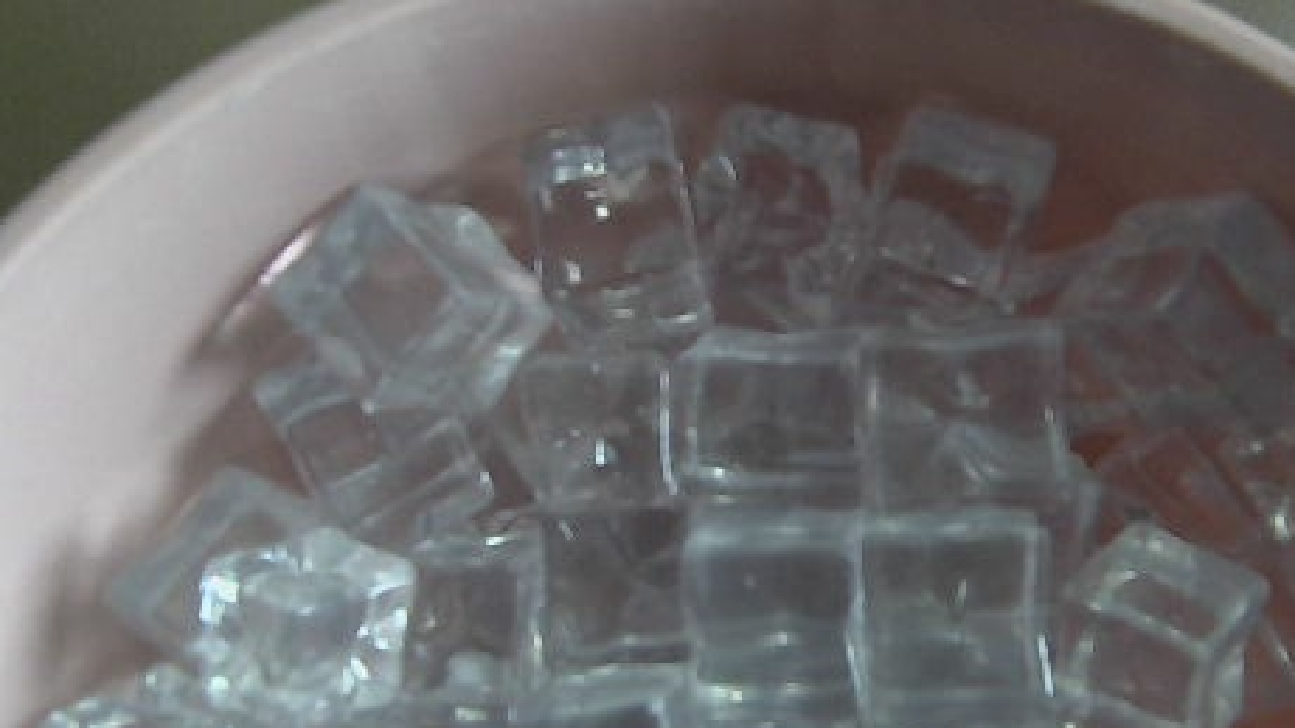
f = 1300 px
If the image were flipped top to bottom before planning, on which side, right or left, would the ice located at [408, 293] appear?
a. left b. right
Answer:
a. left
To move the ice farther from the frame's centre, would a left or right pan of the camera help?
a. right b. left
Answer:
a. right
